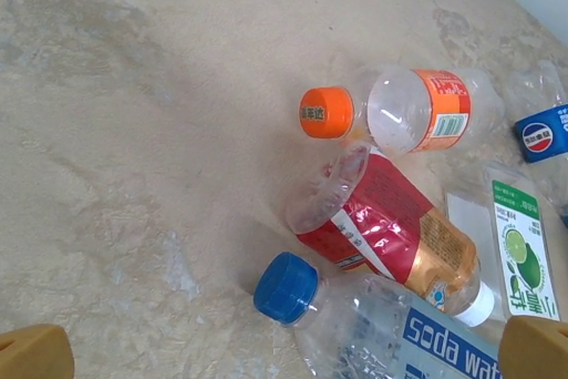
1. After turning the printed photo 360 degrees, which side of the blue-capped bottle at (x=541, y=113) is the orange cap at (x=324, y=106) on, left or right?
left
2. Does the blue-capped bottle at (x=541, y=113) fail to be nearer the lens than the orange cap at (x=324, y=106)?
yes
3. For a person facing the camera, which one is on their right, the blue-capped bottle at (x=541, y=113) or the orange cap at (x=324, y=106)?
the orange cap
4. Sorting objects by depth in ascending order, with depth measured from the camera, which comes last, the orange cap at (x=324, y=106) or the blue-capped bottle at (x=541, y=113)?
the blue-capped bottle
